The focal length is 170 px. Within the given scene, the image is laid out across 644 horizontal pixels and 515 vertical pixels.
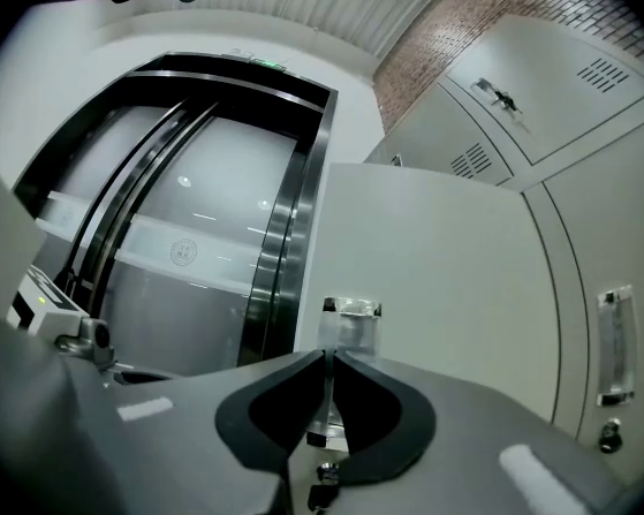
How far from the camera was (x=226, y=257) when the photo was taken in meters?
0.751

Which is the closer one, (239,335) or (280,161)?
(239,335)

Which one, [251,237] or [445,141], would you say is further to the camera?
[251,237]

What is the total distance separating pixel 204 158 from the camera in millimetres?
865

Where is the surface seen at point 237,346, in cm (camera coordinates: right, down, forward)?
(-35.6, 36.5, 64.3)

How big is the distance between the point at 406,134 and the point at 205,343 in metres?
1.027

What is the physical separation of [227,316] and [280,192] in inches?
27.44

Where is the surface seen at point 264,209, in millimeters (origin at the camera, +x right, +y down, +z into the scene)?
(-307, -258, 899)

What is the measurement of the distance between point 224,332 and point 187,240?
17.73 inches

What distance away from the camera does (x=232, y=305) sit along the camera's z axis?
0.692 metres

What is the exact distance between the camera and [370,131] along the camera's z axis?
1.269 metres

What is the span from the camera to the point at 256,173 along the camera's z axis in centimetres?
95.5

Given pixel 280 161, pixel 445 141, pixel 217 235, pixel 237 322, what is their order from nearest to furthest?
pixel 445 141 → pixel 237 322 → pixel 217 235 → pixel 280 161

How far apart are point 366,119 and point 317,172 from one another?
1.104 m

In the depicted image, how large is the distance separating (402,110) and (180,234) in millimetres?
1861

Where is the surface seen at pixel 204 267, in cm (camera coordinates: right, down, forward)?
(-52.2, 4.1, 70.0)

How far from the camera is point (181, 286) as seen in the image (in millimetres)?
638

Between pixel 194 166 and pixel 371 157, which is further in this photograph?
pixel 194 166

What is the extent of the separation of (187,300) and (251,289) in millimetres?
284

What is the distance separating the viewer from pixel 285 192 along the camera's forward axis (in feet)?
3.187

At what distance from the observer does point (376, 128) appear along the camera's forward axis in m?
1.353

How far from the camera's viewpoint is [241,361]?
0.622 m

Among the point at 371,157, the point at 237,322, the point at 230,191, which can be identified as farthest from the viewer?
the point at 230,191
